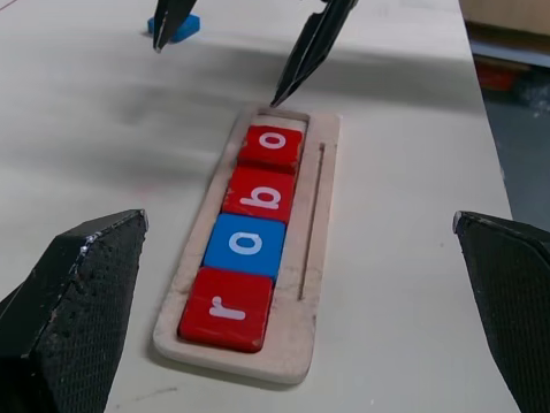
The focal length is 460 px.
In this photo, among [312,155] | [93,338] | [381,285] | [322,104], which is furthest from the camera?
[322,104]

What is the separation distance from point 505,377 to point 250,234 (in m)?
0.13

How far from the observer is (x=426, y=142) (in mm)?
279

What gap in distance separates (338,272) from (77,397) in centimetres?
14.7

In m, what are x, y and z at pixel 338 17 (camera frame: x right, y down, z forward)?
(0.034, -0.102, 0.243)

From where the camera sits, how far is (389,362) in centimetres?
17.4

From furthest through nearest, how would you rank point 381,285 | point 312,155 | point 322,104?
point 322,104 → point 312,155 → point 381,285

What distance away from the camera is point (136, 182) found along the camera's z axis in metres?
0.23

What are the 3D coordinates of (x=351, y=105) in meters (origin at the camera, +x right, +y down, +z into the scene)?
(0.050, -0.067, 0.302)

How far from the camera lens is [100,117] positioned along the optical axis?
268 millimetres

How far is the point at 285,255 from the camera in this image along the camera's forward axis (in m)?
0.20

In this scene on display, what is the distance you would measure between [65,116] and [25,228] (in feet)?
0.29

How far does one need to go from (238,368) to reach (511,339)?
105 millimetres

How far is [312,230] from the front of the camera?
0.701 feet

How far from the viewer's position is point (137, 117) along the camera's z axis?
271 mm

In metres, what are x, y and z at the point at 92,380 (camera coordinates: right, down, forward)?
(-0.029, 0.028, 0.072)

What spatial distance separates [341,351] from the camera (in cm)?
17.6

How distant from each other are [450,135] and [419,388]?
172 mm

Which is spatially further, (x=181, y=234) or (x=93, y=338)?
(x=181, y=234)

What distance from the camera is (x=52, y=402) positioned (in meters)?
0.06

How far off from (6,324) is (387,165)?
22.7 cm

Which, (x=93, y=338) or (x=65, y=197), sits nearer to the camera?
(x=93, y=338)

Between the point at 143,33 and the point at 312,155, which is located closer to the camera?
the point at 312,155
